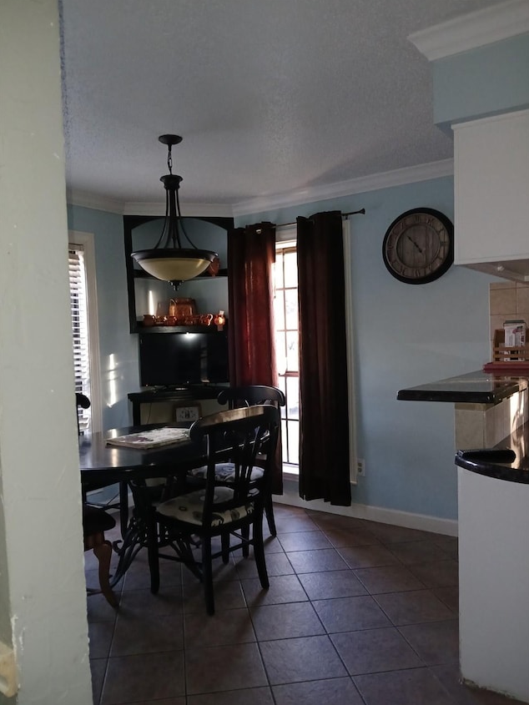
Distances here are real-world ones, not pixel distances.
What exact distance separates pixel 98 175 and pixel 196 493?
2.13 m

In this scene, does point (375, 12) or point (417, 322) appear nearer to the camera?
point (375, 12)

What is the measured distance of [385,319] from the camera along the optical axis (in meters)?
3.92

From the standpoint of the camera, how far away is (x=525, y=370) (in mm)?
2914

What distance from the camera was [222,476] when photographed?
340 centimetres

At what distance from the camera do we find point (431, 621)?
8.46ft

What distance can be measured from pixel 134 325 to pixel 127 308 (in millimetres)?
155

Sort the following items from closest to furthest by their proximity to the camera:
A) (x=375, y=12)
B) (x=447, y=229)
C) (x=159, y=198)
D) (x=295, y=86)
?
(x=375, y=12) < (x=295, y=86) < (x=447, y=229) < (x=159, y=198)

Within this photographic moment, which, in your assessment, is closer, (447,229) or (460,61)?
(460,61)

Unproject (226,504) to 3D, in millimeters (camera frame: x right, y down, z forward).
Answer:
(-194, 774, 2812)

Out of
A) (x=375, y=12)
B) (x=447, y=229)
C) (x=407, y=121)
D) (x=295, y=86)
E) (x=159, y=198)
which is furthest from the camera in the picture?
(x=159, y=198)

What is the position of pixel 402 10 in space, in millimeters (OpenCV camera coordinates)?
(455, -1128, 1815)

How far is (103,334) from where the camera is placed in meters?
4.27

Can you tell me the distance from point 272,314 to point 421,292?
1.17 metres

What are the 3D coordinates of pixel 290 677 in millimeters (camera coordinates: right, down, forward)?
(105, 1299, 2203)

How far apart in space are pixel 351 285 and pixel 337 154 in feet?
3.31

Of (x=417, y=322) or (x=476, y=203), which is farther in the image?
(x=417, y=322)

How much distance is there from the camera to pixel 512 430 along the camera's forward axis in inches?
104

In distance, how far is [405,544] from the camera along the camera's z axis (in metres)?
3.55

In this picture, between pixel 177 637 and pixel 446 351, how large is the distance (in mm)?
2367

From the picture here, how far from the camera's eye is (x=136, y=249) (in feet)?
15.0

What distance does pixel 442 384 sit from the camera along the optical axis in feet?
8.06

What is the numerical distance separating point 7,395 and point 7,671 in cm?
37
